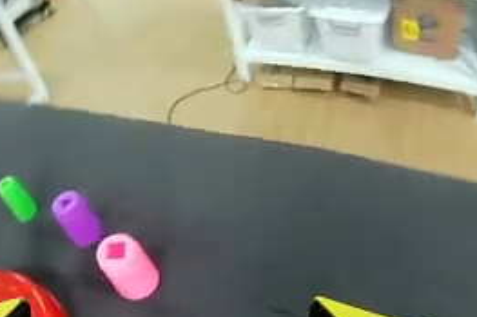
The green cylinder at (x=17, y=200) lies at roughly 40.8 centimeters from the camera.
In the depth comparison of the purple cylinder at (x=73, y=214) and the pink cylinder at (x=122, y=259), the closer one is the pink cylinder.
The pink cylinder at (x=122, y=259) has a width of 3.6 centimeters.
